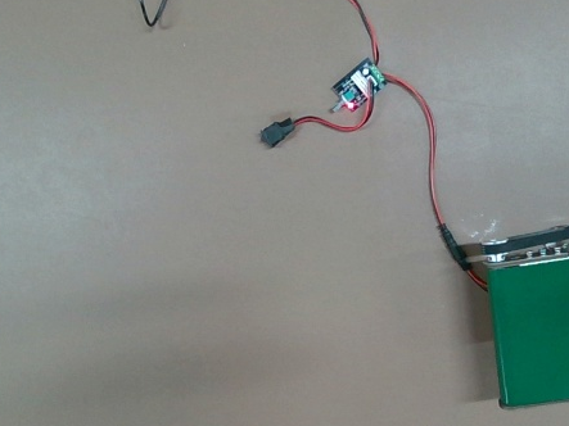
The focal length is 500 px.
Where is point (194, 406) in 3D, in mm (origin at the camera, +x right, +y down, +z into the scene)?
(-109, 235, 592)

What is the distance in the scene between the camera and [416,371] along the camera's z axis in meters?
0.567

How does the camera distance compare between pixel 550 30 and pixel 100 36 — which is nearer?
pixel 550 30

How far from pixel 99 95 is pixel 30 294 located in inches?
9.79

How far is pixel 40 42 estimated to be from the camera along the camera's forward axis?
0.584m

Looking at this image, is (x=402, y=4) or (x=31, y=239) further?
(x=31, y=239)

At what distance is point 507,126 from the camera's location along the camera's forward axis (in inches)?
21.43

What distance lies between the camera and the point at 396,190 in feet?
1.833

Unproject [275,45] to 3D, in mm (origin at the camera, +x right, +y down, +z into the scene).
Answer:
(-9, -182, 563)

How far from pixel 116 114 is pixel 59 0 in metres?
0.136

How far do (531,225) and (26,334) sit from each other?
1.994ft

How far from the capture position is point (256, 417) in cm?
58.6

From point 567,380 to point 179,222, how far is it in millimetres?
453

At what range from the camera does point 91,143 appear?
23.06 inches

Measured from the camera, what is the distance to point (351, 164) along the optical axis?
1.843 ft

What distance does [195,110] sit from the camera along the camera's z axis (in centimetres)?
57.4

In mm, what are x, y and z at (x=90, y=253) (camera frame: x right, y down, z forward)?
(-226, 48, 593)

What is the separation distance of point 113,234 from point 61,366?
0.178 meters

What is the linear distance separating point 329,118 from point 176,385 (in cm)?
36.2

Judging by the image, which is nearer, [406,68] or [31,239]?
[406,68]

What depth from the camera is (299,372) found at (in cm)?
57.9
